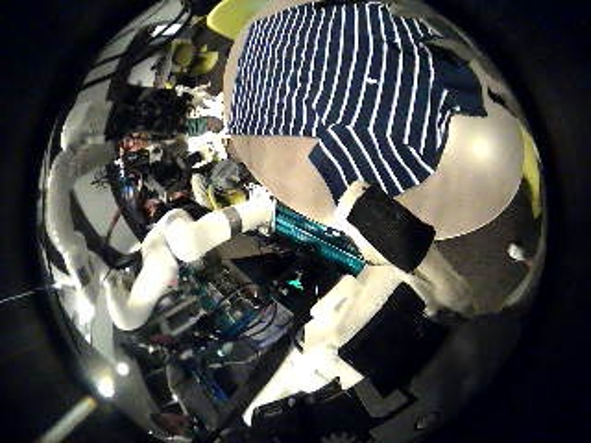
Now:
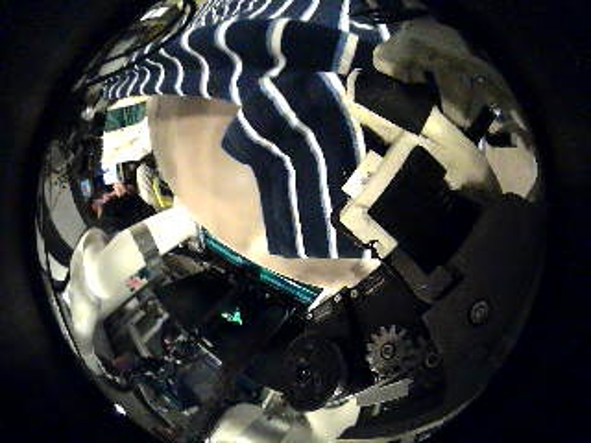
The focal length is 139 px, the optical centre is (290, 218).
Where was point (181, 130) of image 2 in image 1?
[277, 141]
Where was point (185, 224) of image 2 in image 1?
[266, 210]
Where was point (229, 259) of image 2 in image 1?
[295, 238]
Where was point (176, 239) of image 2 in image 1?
[255, 221]
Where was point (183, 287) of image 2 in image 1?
[254, 261]
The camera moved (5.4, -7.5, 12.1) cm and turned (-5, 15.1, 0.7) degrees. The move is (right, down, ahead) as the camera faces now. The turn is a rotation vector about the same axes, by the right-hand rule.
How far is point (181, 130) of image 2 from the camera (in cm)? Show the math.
Match in image 1: (277, 141)
Lens distortion: too large to triangulate
Estimated depth ≈ 15.3 cm
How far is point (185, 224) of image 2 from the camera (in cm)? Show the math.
Match in image 1: (266, 210)
Lens distortion: too large to triangulate
Estimated depth ≈ 29.6 cm
